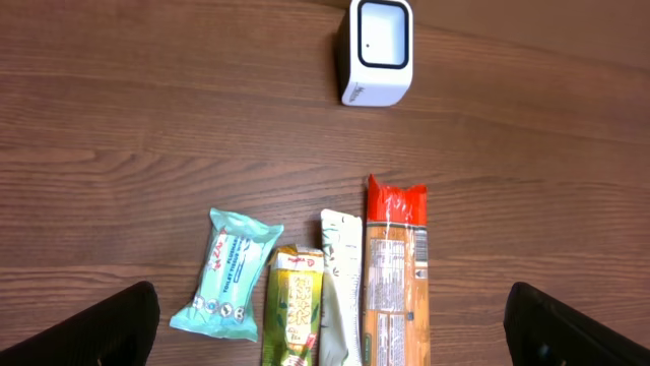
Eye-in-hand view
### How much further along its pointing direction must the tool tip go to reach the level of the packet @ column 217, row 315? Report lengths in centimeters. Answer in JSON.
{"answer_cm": 16.7}

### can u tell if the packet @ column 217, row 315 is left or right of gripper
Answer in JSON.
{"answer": "left"}

